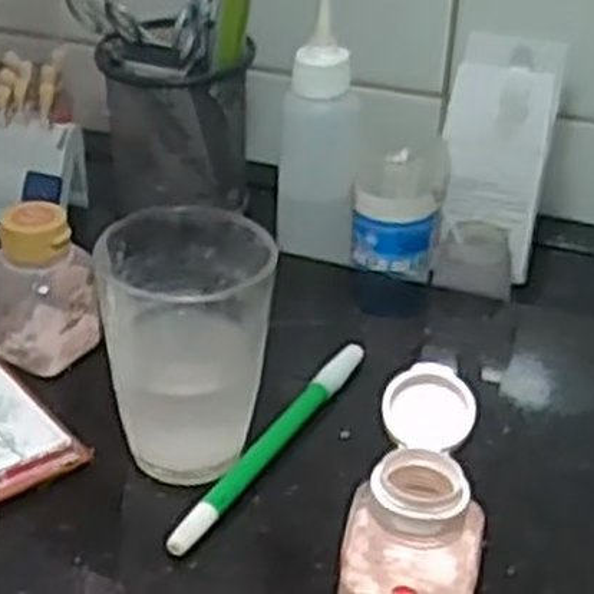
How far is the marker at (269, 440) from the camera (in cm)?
45.2
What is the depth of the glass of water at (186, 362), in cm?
43.9
